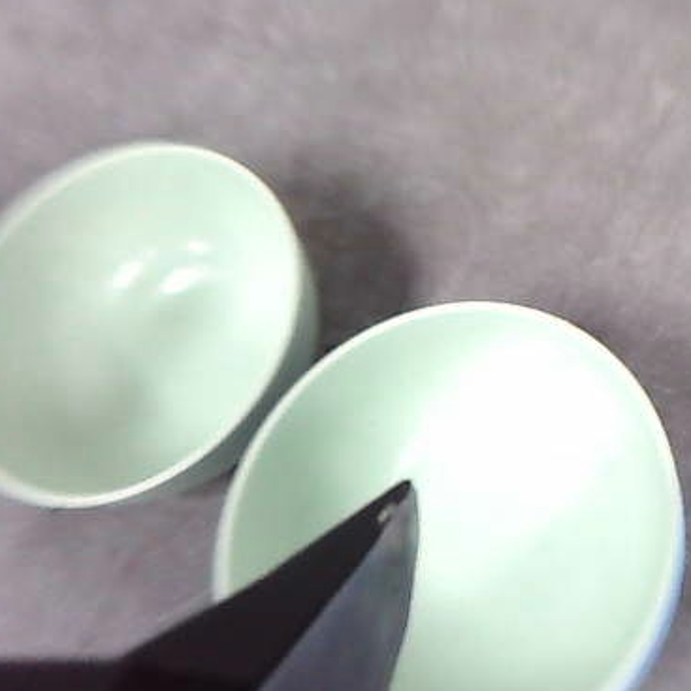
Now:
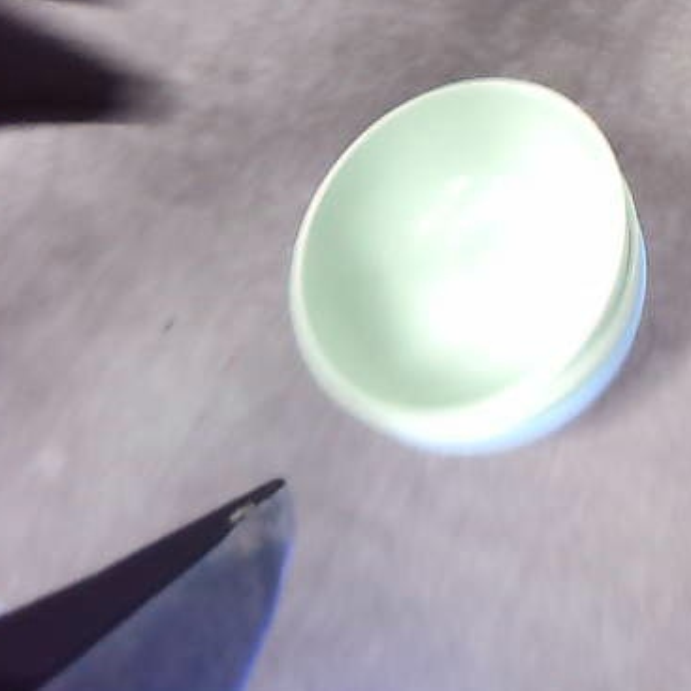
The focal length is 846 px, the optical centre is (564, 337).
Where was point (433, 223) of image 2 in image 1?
[402, 417]
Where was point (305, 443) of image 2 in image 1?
out of view
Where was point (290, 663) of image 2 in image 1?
on the gripper
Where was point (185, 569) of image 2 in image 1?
on the gripper
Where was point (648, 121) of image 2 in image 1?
[686, 289]
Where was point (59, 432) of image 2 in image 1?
out of view
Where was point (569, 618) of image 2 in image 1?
out of view
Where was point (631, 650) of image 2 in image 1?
out of view
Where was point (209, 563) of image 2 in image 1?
on the gripper
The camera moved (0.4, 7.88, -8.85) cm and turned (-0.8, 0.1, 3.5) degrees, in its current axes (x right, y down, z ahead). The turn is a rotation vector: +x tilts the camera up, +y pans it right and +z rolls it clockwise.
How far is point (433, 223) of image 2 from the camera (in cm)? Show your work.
Same point in image 1: (402, 417)
Lens distortion: small
Without the rotation = (402, 417) rotated by (0.8, -0.1, -3.5) degrees = (406, 415)
Disparity in y = 415 − 223 = 192 px
Pixels from centre = 415 − 337 = 78 px
Depth = (focal length × move down − pixels from centre × move ahead) / disparity = (846 × 7.88 − 78 × (-8.85)) / 192 = (6666.48 − (-690.3)) / 192 = 7356.78 / 192 = 38.3 cm
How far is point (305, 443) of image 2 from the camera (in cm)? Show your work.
Same point in image 1: out of view, so can't triangulate
Estimated depth ≈ 39.1 cm
